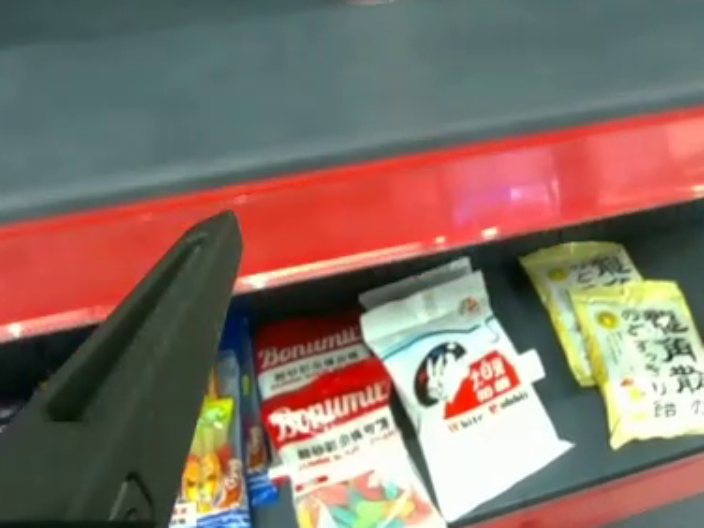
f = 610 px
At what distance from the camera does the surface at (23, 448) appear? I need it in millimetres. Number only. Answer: 80
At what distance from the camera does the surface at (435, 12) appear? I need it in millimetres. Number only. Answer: 334
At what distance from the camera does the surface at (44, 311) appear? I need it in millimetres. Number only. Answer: 243
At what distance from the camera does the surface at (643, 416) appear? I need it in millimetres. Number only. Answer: 574
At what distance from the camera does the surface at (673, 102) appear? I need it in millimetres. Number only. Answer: 248
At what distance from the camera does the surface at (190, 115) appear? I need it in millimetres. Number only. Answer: 274
